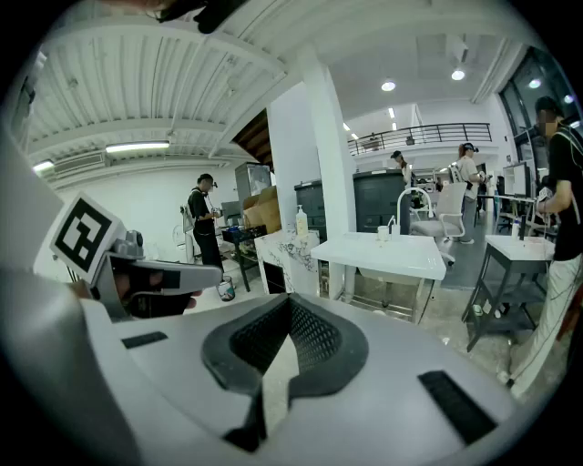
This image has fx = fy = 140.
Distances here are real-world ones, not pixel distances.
Question: Give an estimate of the distance between the spot at pixel (338, 151) and the spot at pixel (178, 289). Tell me briefly.
Answer: It's about 1255 mm.

Question: What depth does the camera see the spot at pixel (265, 146) at? Tell me briefly.
Answer: About 2805 mm.

Question: What distance is the spot at pixel (365, 269) from the camera at? Tell me briefly.
Answer: That's 707 mm.

Question: For this image, determine the depth of the spot at pixel (338, 151). Tell me briefly.
Answer: Estimated at 1021 mm.

Question: Could you check if the spot at pixel (269, 168) is closer to the camera than 3700 mm?
Answer: Yes

Question: Check whether the distance from the camera to the spot at pixel (232, 252) is below 1500 mm.
Answer: No

Question: Range to the spot at pixel (341, 140)? Tell me briefly.
Answer: The camera is 1032 mm from the spot at pixel (341, 140).

Question: what is distance of the spot at pixel (178, 289) to the camera
Tell me briefly.
Answer: Somewhere near 113 mm.

